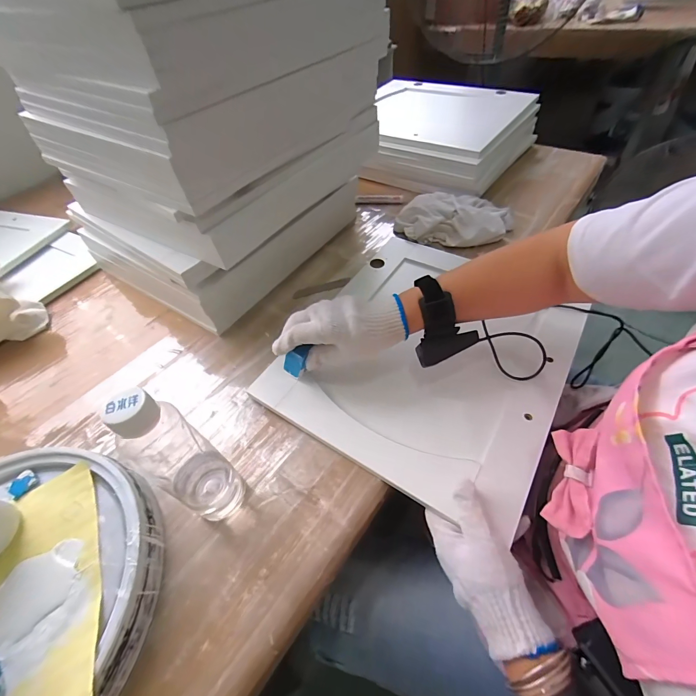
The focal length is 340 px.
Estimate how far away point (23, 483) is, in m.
0.379
